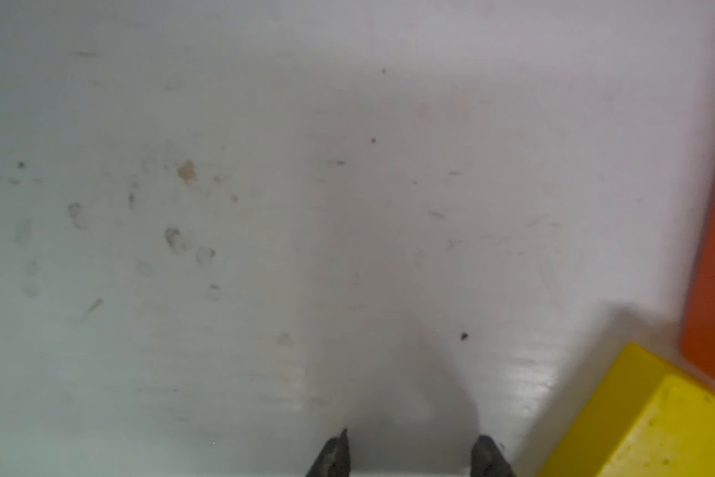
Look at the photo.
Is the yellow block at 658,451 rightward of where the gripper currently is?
yes

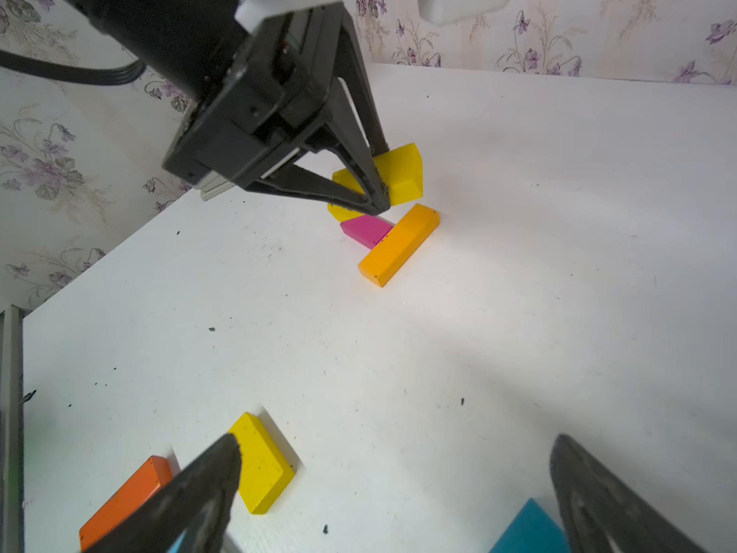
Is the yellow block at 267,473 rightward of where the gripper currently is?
no

